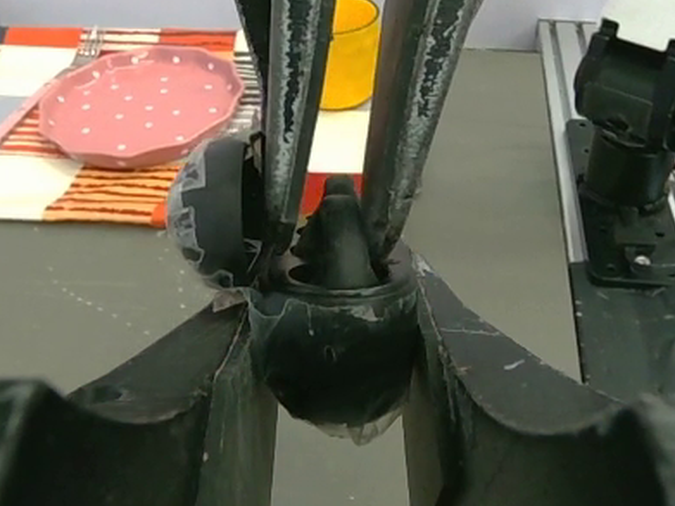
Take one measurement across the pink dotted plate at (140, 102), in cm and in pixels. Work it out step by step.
Actual size ≈ 19.5 cm
Opposite edges: (39, 128), (243, 87)
Size in pixels = √((243 - 39)² + (128 - 87)²) = 208 px
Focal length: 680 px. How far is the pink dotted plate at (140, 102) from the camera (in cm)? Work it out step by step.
Depth = focal length × actual size / size in pixels = 680 × 19.5 / 208 = 63.8 cm
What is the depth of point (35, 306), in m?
0.482
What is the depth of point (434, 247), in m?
0.515
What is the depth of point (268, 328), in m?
0.101
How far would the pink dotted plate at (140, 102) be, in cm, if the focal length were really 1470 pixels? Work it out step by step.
Depth = focal length × actual size / size in pixels = 1470 × 19.5 / 208 = 137.8 cm
